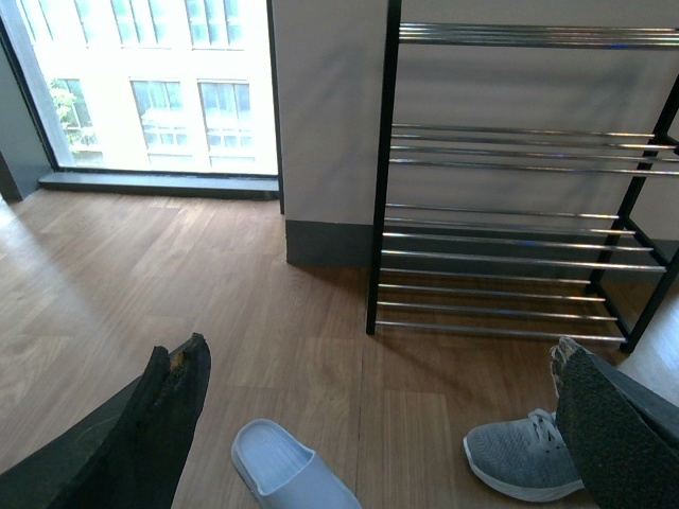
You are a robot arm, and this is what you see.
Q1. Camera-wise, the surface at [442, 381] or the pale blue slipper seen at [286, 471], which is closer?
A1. The pale blue slipper seen at [286, 471], it seems.

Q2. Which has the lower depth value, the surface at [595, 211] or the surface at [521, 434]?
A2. The surface at [521, 434] is the nearer one.

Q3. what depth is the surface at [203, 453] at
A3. Somewhere near 61.9 cm.

